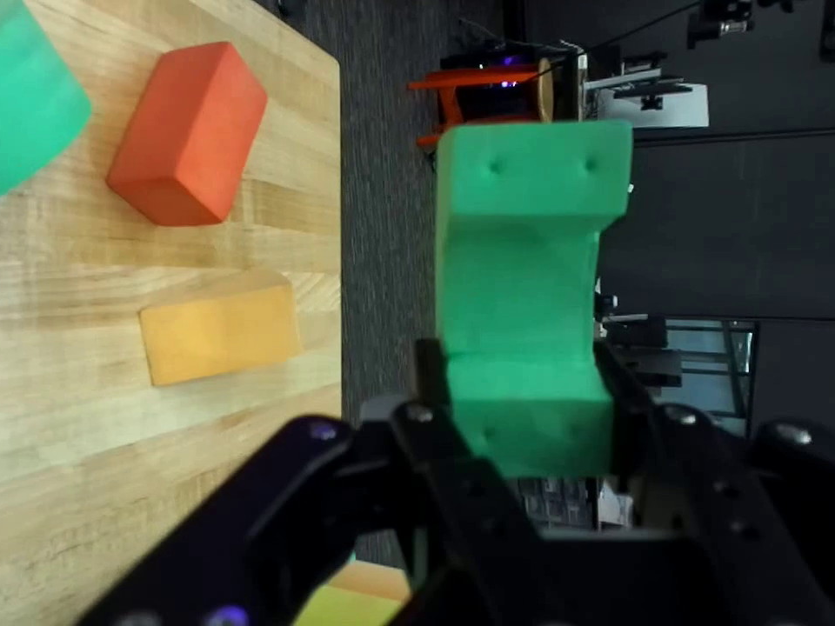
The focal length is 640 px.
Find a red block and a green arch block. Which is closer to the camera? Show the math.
Red block: pixel (188, 135), depth ~ 25.8 cm
Green arch block: pixel (528, 287), depth ~ 15.1 cm
Depths: 15.1 < 25.8
Closer to the camera: green arch block
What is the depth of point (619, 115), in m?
3.853
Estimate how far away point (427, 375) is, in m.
0.144
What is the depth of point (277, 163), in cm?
38.5
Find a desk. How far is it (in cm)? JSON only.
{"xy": [15, 486], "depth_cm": 23.1}
